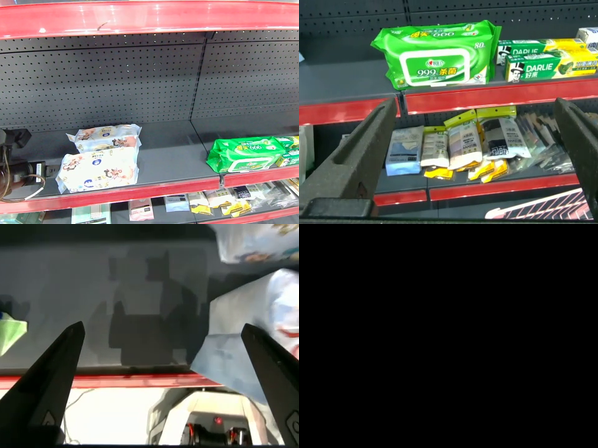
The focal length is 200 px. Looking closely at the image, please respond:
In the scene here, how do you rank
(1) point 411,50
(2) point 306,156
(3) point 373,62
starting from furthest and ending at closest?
(2) point 306,156 > (3) point 373,62 > (1) point 411,50

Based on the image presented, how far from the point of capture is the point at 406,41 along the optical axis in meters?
0.347

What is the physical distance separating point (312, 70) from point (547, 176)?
3.161 ft

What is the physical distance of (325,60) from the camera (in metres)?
0.517

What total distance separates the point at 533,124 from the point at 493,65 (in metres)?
0.657

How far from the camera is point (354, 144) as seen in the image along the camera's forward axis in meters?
0.093

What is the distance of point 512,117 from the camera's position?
88.9 centimetres

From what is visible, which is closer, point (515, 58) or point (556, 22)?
point (515, 58)

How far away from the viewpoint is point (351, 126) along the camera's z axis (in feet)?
2.865

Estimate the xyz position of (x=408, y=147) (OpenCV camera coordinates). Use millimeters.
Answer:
(-150, 136, 792)

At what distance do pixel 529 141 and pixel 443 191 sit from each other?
45.4 centimetres

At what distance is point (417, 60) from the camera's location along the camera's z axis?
1.166ft

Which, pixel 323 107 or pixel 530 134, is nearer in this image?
pixel 323 107

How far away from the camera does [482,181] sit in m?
0.828

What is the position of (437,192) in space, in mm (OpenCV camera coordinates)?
(-40, 304, 777)

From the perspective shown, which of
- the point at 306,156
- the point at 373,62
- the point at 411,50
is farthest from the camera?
the point at 306,156

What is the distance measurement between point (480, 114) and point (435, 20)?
17.11 inches

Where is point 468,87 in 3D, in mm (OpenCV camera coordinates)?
(41, -49, 411)

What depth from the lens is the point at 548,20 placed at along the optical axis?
0.635 metres

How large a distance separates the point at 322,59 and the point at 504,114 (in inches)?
26.70

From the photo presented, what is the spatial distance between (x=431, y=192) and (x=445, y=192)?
58mm

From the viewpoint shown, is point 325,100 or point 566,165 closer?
point 325,100

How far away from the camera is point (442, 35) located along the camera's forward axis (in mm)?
351
